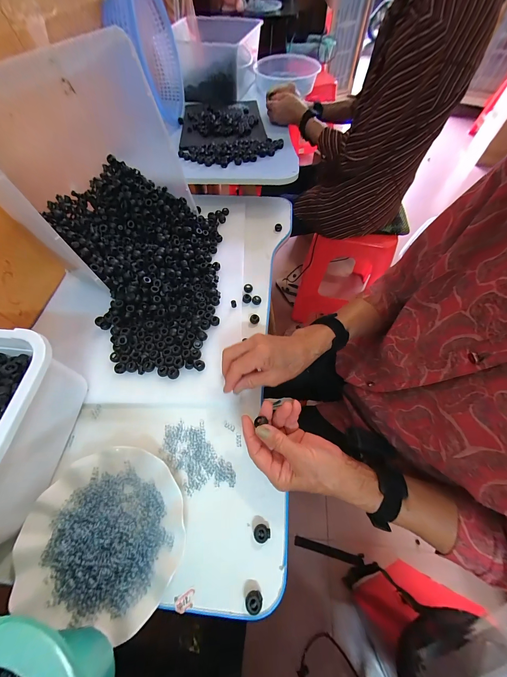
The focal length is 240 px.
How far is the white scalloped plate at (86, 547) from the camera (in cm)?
28.9
